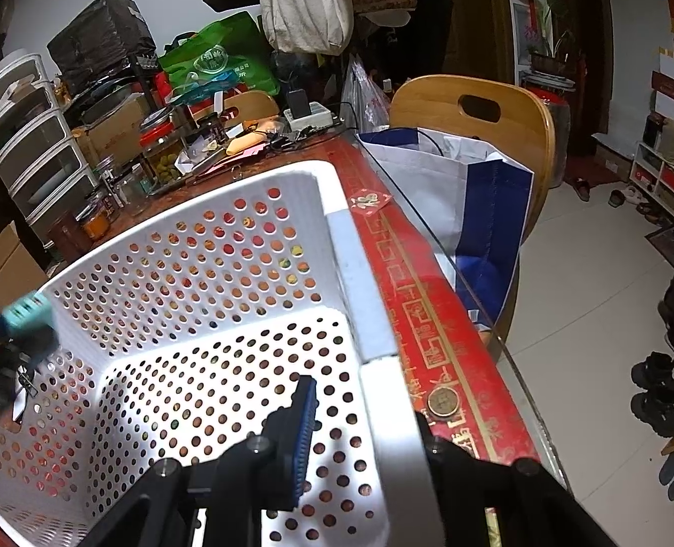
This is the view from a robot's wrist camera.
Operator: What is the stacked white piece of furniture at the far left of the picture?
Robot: A set of drawers
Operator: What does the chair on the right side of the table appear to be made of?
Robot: Wood
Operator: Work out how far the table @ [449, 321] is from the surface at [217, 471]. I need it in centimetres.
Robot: 20.3 cm
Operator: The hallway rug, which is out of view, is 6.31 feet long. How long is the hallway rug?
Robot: 6.31 feet
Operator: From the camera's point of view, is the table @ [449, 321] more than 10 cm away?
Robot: yes
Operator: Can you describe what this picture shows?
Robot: A robot gripper is over a white perforated basket on a cluttered table with a red covering, in a room with chairs, bags, drawers and shoes on the floor.
